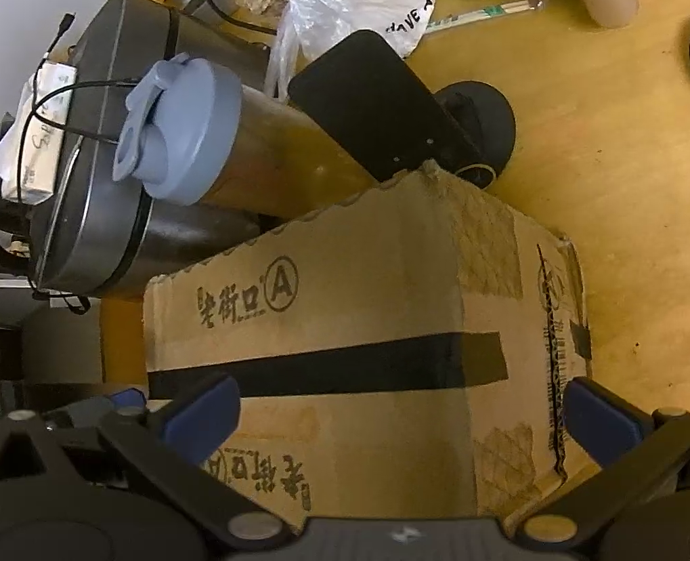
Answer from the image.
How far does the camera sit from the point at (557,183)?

29.3 cm

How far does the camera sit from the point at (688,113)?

23.5 cm

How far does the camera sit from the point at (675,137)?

24.1 cm

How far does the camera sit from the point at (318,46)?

36.0 cm

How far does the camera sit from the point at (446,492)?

14.6 cm

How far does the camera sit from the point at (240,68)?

42.6 cm

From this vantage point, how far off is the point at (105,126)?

32.2 cm

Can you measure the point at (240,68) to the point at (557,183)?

29.8 cm

